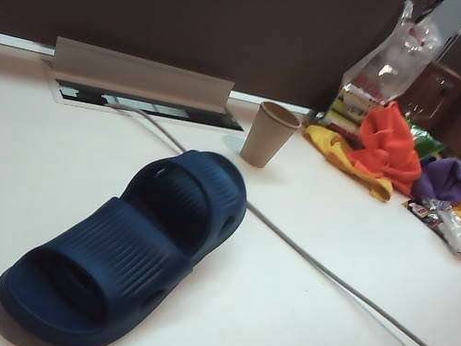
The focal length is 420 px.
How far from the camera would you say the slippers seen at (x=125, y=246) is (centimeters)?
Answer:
38.8 centimeters
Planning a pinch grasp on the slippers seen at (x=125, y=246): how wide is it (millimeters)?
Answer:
109 millimeters
